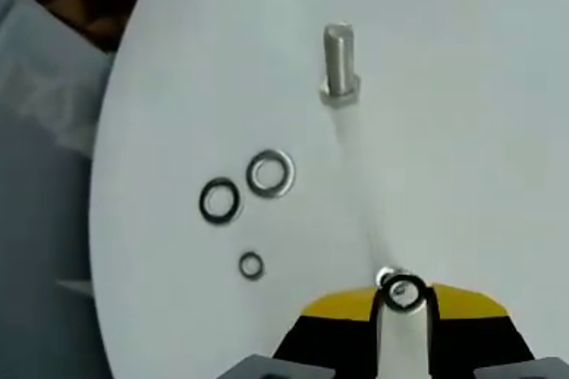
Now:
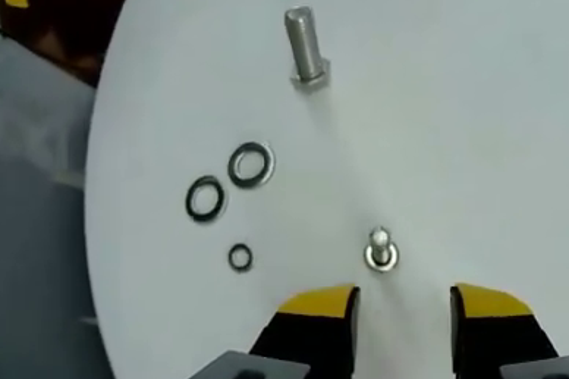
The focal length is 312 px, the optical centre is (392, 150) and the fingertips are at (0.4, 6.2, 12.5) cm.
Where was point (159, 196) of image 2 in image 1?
[172, 192]
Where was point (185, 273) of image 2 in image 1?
[193, 273]
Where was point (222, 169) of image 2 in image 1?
[239, 173]
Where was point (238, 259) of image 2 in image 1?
[248, 267]
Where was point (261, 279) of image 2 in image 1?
[270, 288]
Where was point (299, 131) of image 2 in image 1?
[322, 145]
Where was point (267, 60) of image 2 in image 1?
[295, 66]
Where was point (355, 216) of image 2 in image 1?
[367, 232]
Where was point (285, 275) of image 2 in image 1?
[294, 285]
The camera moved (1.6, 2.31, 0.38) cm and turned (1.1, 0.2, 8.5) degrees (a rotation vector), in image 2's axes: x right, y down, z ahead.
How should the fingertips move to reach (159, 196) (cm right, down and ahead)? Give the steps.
In image 1: (172, 192)
Lens distortion: too large to triangulate
Estimated depth ≈ 18.9 cm
Right of the camera ≈ -18.0 cm
Down from the camera ≈ 3.5 cm
Offset = (right, down, depth) - fingertips = (-18.0, 3.5, 18.9) - (0.4, 6.2, 12.5) = (-18.4, -2.7, 6.4) cm
Is that point where the fingertips would close? no
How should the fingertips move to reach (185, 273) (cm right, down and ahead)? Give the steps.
In image 1: (193, 273)
Lens distortion: too large to triangulate
Estimated depth ≈ 16.5 cm
Right of the camera ≈ -14.0 cm
Down from the camera ≈ 8.3 cm
Offset = (right, down, depth) - fingertips = (-14.0, 8.3, 16.5) - (0.4, 6.2, 12.5) = (-14.4, 2.1, 4.0) cm
Is that point where the fingertips would close? no
